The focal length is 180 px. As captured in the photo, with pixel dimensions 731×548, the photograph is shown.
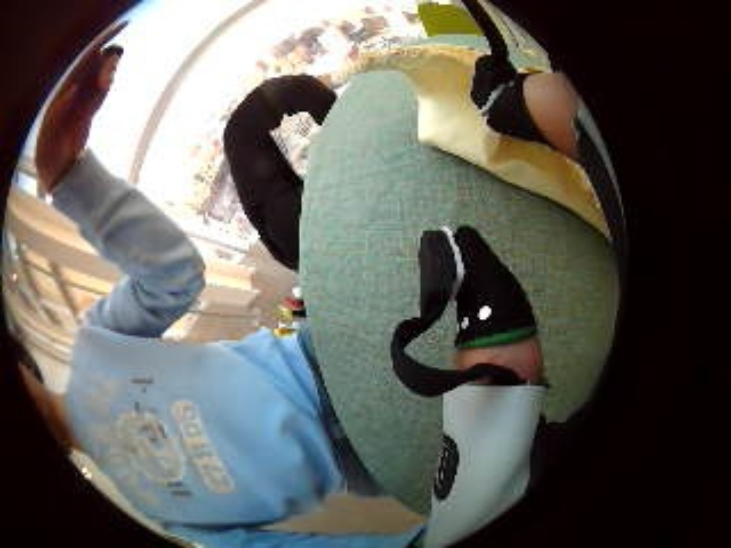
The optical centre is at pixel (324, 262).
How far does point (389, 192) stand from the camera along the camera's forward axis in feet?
0.49

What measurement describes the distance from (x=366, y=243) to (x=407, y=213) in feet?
0.15

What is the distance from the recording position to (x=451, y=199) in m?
0.12

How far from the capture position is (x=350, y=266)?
16.7cm

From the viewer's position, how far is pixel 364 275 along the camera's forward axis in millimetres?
158

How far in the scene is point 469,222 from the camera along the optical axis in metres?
0.11

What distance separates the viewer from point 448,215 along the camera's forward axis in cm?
11.9

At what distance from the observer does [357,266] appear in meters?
0.16

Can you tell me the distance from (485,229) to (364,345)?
0.14 metres

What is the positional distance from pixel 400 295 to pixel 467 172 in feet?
0.39

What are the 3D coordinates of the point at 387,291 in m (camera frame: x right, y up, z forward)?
(0.053, -0.025, 0.143)

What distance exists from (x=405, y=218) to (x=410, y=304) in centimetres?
7.2

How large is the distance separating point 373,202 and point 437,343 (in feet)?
0.44

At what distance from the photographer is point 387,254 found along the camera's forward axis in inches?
5.76

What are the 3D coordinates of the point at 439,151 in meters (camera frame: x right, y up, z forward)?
(0.103, 0.099, 0.123)

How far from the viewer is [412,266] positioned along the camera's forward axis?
13.3cm

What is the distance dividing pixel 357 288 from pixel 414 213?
0.08m

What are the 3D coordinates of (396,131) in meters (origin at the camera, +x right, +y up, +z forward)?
(0.075, 0.137, 0.149)
